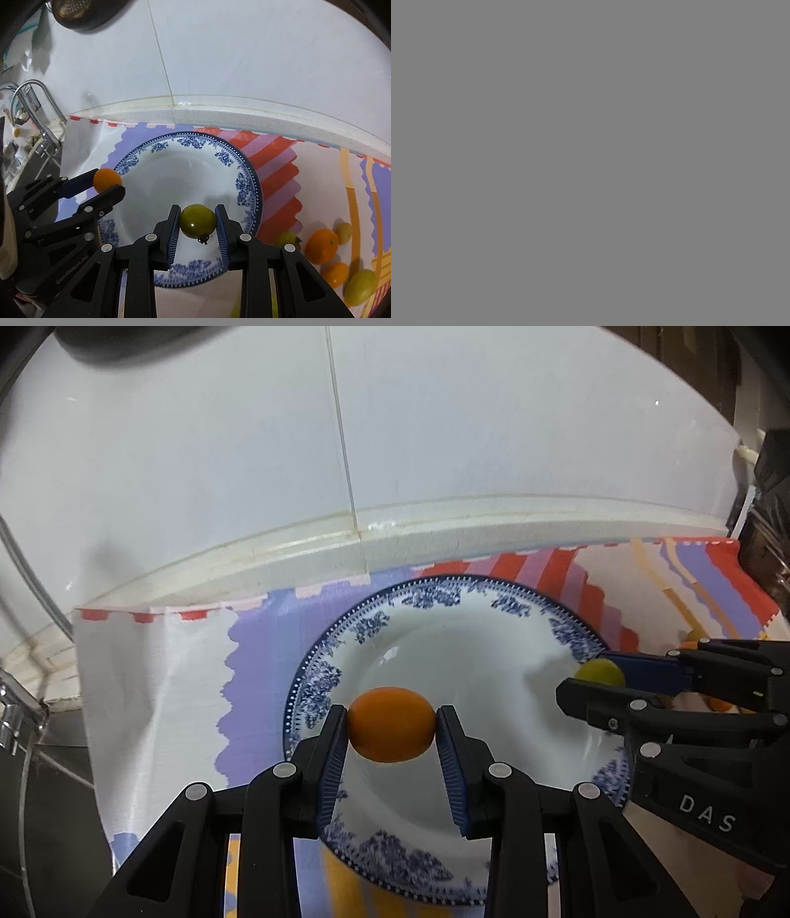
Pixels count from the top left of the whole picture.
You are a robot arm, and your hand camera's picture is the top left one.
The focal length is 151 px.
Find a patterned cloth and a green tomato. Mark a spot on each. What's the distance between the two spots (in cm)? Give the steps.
Patterned cloth: at (281, 157), depth ≈ 19.9 cm
Green tomato: at (198, 221), depth ≈ 10.2 cm
Gap in the image plane ≈ 13.5 cm
Depth gap = 19.9 - 10.2 = 9.7 cm
Straight-line distance = sqrt(gap in the image plane^2 + depth gap^2) = sqrt(13.5^2 + 9.7^2) = 16.6 cm
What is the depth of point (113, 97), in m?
0.260
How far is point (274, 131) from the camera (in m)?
0.211
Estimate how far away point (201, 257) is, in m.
0.133
